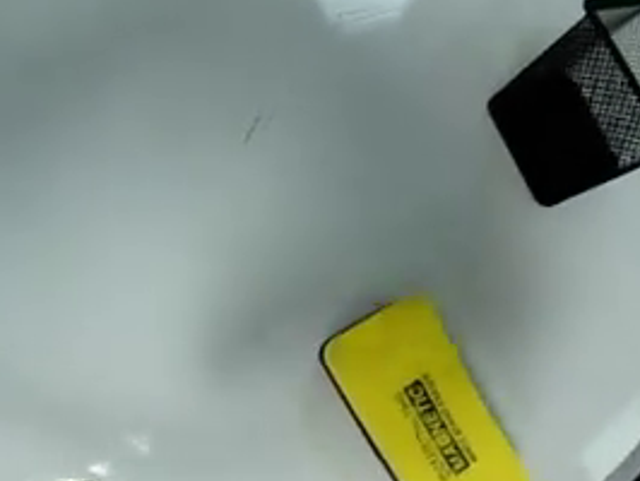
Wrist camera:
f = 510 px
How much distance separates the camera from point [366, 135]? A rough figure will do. 25 centimeters
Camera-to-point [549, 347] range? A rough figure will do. 24 centimeters
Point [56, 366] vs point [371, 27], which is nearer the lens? point [56, 366]
